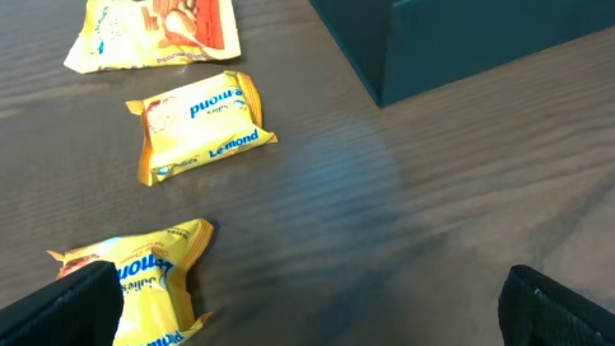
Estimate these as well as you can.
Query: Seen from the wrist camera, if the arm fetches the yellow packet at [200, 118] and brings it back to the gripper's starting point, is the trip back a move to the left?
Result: No.
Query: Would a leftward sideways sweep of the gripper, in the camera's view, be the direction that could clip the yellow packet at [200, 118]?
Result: Yes.
